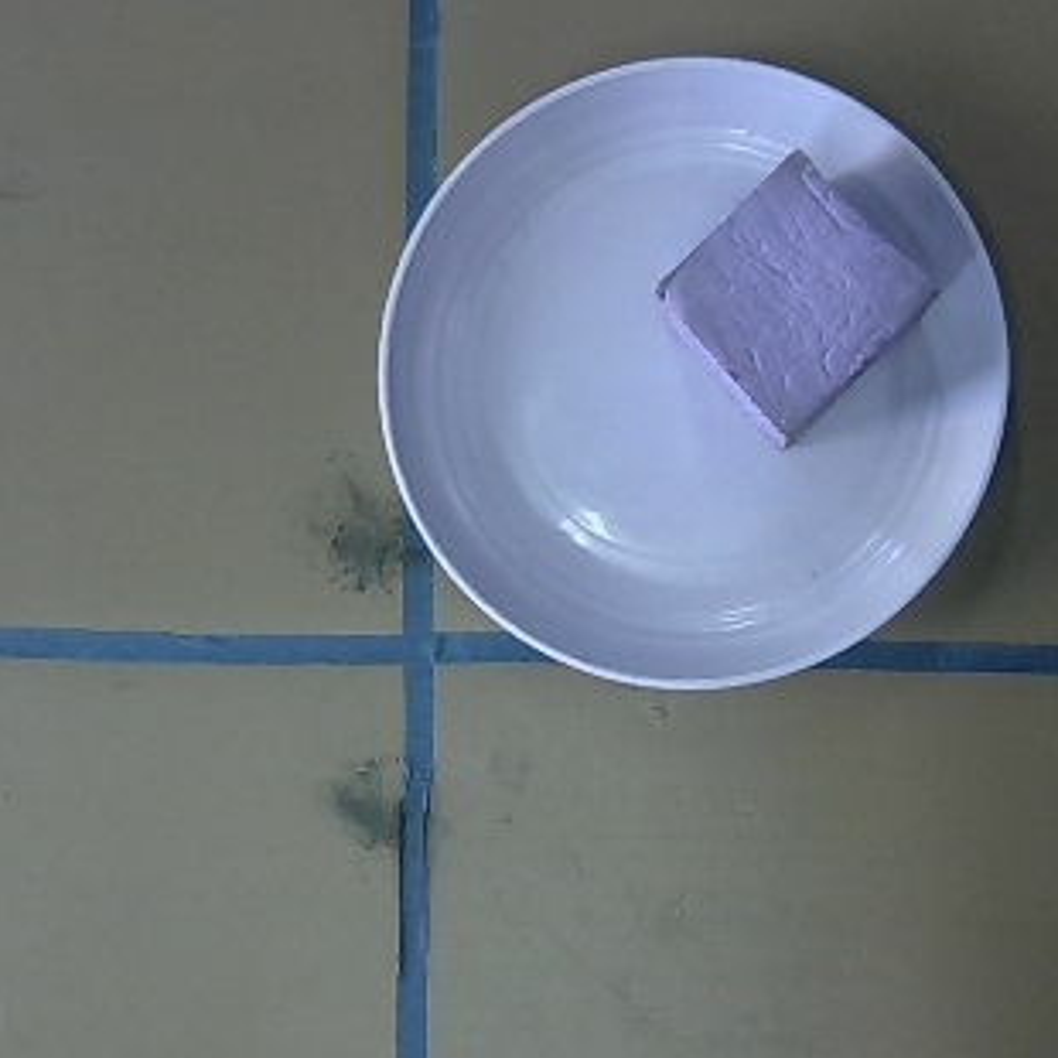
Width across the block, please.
58 millimeters

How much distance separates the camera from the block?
454 millimeters

